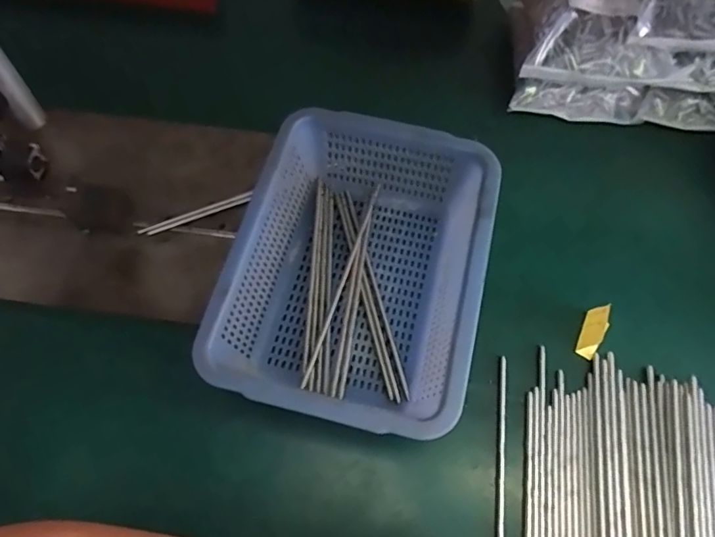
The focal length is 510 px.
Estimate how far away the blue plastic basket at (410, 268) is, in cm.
51.2
